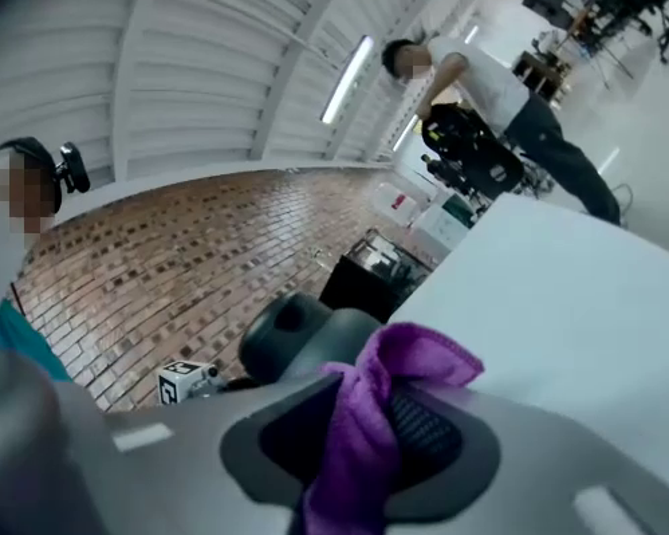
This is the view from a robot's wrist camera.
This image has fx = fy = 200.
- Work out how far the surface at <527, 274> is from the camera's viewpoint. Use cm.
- 20.1 centimeters
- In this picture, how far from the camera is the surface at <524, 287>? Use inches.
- 7.6 inches
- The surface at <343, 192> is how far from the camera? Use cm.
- 248.0 centimeters
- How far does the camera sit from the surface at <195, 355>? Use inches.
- 26.1 inches
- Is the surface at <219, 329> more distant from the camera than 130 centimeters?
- No
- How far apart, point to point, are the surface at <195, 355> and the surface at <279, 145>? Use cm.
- 270.9 centimeters
